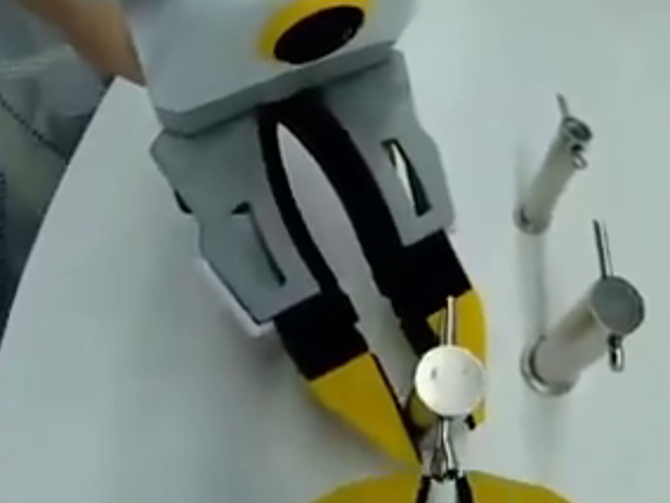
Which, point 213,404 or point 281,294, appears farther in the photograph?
point 213,404

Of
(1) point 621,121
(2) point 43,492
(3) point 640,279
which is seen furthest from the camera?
(1) point 621,121

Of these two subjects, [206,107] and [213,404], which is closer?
[206,107]

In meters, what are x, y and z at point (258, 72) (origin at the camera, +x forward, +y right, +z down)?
(0.117, -0.020, -0.044)

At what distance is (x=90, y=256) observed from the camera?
22.3 cm

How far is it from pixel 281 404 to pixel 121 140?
0.174 m

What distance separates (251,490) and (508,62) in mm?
274

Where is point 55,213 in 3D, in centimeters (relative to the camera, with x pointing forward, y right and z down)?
(23.8, -15.1, -2.0)

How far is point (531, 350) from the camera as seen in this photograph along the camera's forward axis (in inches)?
7.41

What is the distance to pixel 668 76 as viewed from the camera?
0.282 m

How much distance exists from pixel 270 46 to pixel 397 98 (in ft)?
0.209

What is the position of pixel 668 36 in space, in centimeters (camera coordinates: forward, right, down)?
(31.0, 26.1, -17.7)

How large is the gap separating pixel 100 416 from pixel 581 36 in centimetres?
36.9

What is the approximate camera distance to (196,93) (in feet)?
0.375

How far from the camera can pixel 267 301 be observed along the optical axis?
0.465 ft

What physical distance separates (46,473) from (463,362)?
6.99 inches

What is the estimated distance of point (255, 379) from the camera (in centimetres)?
19.2

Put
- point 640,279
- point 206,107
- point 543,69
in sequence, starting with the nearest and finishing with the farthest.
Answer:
point 206,107 < point 640,279 < point 543,69

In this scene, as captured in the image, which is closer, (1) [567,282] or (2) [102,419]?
(2) [102,419]

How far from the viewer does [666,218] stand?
0.222 m

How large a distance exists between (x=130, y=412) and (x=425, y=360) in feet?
0.424

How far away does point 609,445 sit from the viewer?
0.168 meters

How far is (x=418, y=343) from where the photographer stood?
0.534 ft
